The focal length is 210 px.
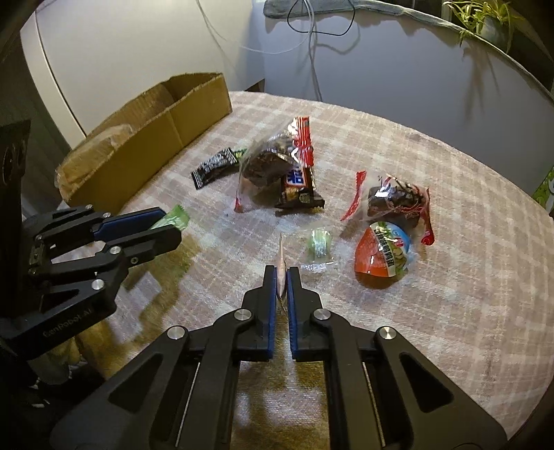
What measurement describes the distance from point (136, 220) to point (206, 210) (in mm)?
66

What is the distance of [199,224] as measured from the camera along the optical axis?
17.6 cm

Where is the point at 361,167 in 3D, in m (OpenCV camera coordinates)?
(0.081, -0.051, 0.195)

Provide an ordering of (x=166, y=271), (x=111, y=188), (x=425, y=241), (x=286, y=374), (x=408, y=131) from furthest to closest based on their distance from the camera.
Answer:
(x=408, y=131)
(x=111, y=188)
(x=166, y=271)
(x=425, y=241)
(x=286, y=374)

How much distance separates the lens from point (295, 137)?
15.5 centimetres

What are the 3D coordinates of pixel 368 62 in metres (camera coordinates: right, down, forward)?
(0.263, -0.457, 0.457)

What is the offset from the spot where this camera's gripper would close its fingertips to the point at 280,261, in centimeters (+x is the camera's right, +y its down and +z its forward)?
(0.0, -0.7, 1.6)

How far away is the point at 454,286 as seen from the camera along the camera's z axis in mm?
118

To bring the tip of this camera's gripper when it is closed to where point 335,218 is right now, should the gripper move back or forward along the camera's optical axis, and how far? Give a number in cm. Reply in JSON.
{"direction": "forward", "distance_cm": 3.7}

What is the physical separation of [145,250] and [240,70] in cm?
68.2

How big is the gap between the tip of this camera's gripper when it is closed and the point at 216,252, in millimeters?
58

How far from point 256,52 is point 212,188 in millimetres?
665

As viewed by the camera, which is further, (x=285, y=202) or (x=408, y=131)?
(x=408, y=131)

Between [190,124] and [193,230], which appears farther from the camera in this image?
[190,124]

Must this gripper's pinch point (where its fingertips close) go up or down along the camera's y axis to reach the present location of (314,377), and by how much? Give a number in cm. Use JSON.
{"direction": "down", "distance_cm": 6.0}

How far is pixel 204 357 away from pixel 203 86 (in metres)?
0.271

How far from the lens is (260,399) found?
0.314 feet

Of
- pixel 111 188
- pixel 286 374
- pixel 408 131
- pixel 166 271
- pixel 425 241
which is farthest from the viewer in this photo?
pixel 408 131

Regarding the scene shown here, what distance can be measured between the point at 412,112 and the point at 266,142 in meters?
0.603

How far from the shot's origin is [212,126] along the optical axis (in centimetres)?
26.6

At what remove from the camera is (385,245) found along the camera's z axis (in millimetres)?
129

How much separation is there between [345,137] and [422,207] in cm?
12.8

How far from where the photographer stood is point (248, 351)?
65 mm

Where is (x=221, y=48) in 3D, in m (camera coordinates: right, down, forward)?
(-0.165, -0.495, 0.457)

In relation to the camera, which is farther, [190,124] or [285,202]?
[190,124]

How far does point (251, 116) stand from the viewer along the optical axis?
26.8 centimetres

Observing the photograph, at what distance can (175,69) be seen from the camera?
0.379 meters
